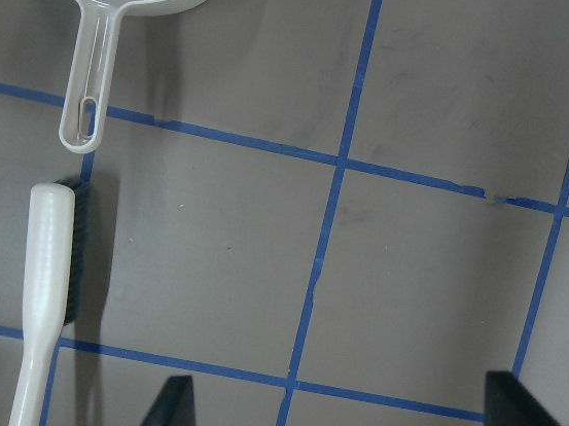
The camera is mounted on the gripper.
Relative to the camera, the surface at <391, 267> sits at a depth of 19.2 in.
Relative to the camera, the surface at <200, 374> sits at a depth of 19.6 in.
Relative to the camera, the surface at <454, 254> sits at a depth of 19.2 in.
Relative to the camera, the surface at <490, 329> sits at a depth of 19.6 in.
Relative to the camera, the surface at <120, 100> sits at a depth of 18.4 in.
Relative to the camera, the surface at <163, 52> sits at a depth of 18.2 in.
